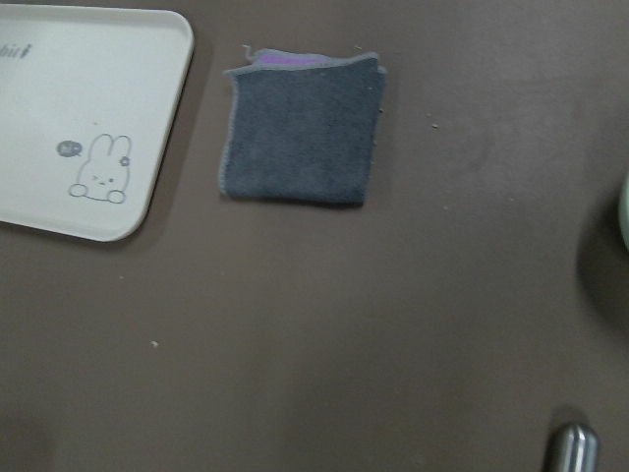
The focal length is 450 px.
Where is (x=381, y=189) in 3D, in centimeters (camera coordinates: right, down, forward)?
(5.2, -3.5, 35.6)

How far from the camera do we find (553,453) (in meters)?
0.286

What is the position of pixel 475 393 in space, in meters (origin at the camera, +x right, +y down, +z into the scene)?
(0.110, 0.110, 0.313)

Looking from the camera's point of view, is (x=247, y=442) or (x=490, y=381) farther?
(x=247, y=442)

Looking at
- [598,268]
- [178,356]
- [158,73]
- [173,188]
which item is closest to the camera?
[598,268]

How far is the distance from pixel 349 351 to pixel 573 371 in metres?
0.151

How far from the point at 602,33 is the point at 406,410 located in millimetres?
318

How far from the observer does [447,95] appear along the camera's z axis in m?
0.360

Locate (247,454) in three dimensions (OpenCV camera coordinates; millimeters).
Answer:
(-51, 163, 337)

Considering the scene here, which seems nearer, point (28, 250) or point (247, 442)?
point (247, 442)

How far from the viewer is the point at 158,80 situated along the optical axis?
419 mm

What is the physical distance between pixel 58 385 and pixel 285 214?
24.0cm

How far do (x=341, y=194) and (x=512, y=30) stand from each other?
0.619 feet

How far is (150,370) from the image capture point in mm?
367

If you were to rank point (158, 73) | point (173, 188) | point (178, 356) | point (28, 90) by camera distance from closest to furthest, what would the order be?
point (178, 356) → point (173, 188) → point (158, 73) → point (28, 90)

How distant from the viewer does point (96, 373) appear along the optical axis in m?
0.376

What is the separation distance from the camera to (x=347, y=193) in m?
0.346

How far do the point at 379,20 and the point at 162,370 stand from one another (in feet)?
1.120

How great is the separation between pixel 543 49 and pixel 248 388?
0.346 metres

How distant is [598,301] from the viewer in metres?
0.308

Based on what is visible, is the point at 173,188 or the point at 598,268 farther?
the point at 173,188

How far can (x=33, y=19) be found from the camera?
0.469 m

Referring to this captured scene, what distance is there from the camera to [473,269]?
1.080 feet
